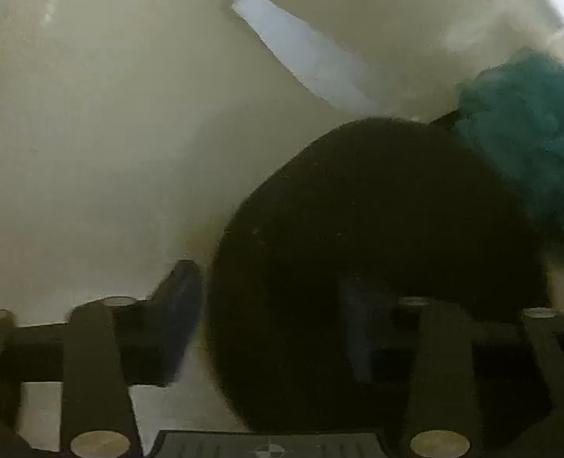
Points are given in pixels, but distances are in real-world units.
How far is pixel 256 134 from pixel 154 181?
0.052 metres

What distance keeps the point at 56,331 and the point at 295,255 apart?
0.079 m

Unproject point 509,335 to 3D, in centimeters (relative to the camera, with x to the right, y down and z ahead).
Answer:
(3.6, 1.8, 8.7)

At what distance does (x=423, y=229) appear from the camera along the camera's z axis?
176 mm

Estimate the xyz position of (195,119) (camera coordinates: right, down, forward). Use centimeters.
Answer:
(-3.3, -4.1, 21.3)

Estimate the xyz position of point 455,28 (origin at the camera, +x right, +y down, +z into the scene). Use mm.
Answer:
(121, -135, 366)

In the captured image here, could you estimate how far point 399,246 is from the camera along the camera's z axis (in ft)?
0.556

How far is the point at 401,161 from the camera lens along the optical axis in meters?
0.180

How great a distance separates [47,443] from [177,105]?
5.08 inches

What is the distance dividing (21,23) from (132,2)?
0.165 ft

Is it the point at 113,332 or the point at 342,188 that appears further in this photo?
the point at 342,188

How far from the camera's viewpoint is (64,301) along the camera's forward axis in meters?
0.163

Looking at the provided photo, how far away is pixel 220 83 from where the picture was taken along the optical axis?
0.225 meters

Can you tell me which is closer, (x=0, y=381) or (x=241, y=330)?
(x=0, y=381)

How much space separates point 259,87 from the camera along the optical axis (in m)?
0.236

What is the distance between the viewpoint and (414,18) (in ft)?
1.113

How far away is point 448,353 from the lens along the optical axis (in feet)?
0.265

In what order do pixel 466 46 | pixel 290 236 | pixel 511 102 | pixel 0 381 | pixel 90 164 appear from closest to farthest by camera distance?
pixel 0 381 < pixel 290 236 < pixel 90 164 < pixel 511 102 < pixel 466 46

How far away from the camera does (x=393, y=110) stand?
28.4cm

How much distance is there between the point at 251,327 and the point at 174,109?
9.4 cm

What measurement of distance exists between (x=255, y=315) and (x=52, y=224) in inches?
2.71

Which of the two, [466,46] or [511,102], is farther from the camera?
[466,46]

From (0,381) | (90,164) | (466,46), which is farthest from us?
(466,46)
